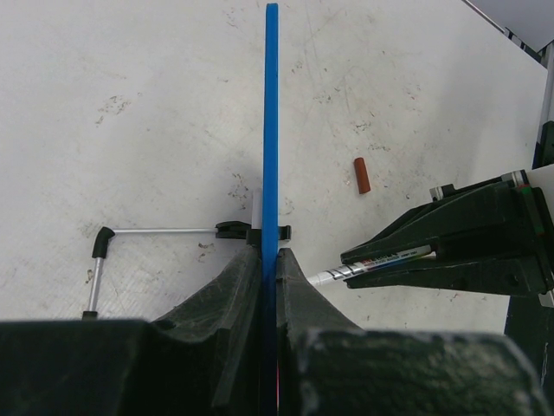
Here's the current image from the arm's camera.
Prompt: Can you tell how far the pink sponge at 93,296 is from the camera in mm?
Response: This image doesn't seem to have a pink sponge in it.

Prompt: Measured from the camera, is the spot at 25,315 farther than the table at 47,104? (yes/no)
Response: no

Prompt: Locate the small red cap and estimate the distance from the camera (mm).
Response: 361,176, 421 mm

